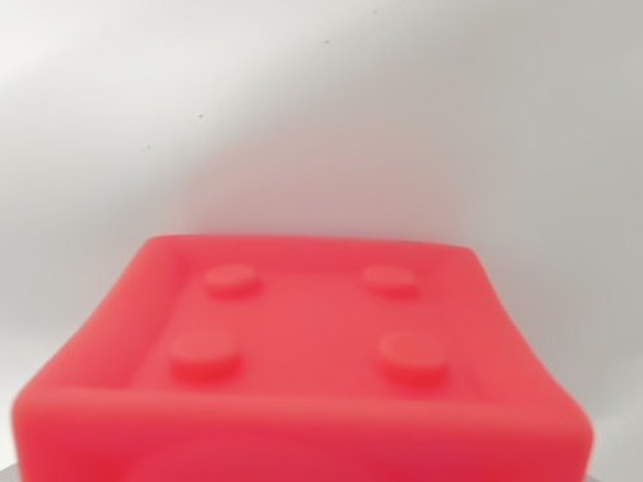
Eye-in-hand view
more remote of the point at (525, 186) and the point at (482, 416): The point at (525, 186)
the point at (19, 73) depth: 10.3 cm
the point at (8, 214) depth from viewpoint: 11.0 cm
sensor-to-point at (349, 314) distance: 8.8 cm
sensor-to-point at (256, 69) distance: 10.3 cm
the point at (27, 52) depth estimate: 10.2 cm
